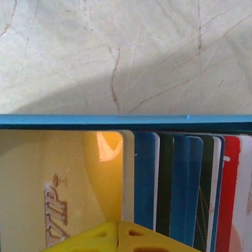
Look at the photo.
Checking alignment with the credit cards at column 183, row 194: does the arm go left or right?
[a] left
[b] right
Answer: b
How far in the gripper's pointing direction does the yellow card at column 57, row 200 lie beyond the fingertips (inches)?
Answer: 0.4in.
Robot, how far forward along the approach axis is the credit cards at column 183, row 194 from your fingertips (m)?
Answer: 0.015m.
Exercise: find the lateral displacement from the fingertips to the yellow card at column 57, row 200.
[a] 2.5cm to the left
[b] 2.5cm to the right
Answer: a
